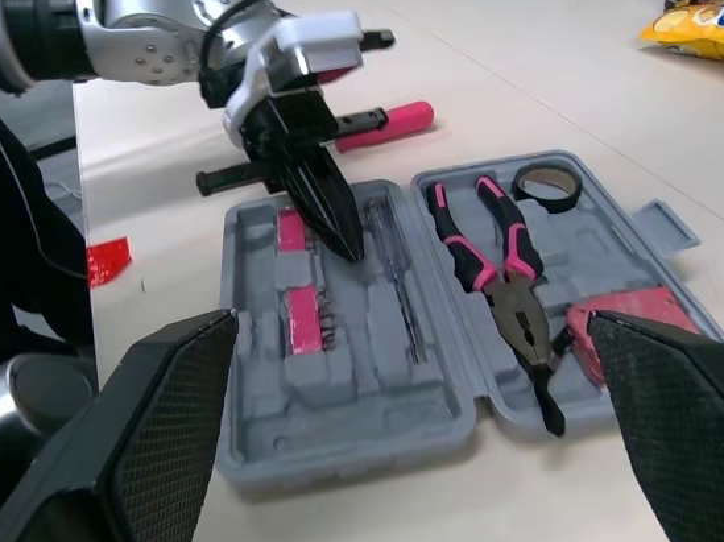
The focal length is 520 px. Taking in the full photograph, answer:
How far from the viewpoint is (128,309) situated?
333mm

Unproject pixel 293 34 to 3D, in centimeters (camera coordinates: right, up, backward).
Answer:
(-3.2, 10.8, -23.7)

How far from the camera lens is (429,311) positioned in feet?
0.900

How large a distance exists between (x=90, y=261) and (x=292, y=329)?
18.9cm

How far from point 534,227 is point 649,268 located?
0.225 feet

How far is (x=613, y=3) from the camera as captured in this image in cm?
56.5

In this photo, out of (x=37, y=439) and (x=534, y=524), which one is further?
(x=37, y=439)

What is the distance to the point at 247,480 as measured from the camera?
0.747 feet

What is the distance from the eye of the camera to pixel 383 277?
303 millimetres

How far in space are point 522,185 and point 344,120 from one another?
14.2 cm

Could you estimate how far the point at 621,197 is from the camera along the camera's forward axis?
333mm

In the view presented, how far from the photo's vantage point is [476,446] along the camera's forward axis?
0.758 feet

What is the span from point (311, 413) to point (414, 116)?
0.263 m

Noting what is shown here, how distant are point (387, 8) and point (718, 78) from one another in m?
0.373

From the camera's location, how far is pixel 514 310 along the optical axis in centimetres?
26.9

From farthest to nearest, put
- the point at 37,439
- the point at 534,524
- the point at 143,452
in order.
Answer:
the point at 37,439 → the point at 534,524 → the point at 143,452

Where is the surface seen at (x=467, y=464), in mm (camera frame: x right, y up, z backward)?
(47, -86, -226)

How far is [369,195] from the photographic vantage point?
1.152 ft

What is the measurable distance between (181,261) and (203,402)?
295mm

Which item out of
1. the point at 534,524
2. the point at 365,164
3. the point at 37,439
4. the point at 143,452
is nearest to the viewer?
the point at 143,452

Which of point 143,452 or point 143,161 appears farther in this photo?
point 143,161

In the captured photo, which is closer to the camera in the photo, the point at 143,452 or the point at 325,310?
the point at 143,452

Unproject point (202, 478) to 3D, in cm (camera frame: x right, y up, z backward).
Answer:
(-2.5, -3.2, -8.0)
